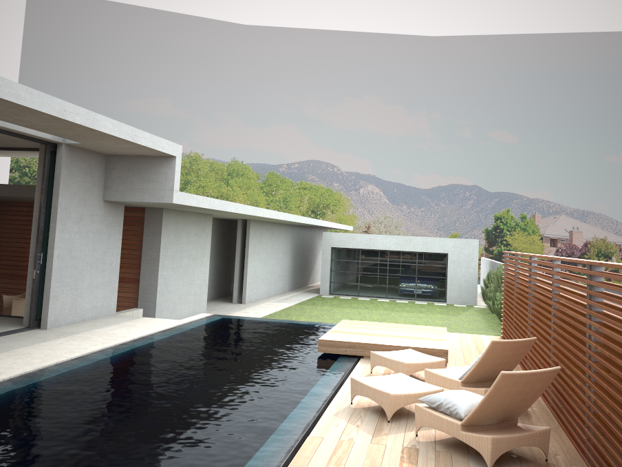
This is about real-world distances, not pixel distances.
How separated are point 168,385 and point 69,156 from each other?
5.53 meters

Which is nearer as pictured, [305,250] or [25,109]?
[25,109]

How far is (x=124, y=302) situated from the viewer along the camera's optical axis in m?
15.3

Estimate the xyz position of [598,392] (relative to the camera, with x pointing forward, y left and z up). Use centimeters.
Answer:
(499, -233, -128)

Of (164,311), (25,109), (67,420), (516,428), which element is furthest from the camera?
(164,311)

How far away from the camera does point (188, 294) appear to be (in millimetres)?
16801

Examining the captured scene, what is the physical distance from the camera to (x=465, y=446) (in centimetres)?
568

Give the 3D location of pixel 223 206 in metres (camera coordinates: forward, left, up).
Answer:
(14.69, 2.11, 0.64)

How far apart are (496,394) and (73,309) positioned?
8760 mm

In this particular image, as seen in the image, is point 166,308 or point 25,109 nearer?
point 25,109

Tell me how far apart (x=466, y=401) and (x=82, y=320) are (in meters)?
8.53

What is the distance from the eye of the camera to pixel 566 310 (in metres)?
6.24

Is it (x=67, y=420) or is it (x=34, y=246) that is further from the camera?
(x=34, y=246)

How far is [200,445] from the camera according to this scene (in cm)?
542

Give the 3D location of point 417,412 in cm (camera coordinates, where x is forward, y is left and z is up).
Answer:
(590, -101, -169)

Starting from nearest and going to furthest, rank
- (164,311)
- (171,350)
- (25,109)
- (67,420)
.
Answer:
(67,420) < (25,109) < (171,350) < (164,311)

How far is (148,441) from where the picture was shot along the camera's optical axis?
215 inches

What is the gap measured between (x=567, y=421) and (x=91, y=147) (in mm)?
9056

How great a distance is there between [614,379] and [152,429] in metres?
3.98

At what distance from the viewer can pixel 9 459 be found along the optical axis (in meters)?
4.94

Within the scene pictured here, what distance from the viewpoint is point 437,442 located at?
18.9 feet

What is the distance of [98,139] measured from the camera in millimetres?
10167

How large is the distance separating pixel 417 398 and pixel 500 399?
1.38 metres
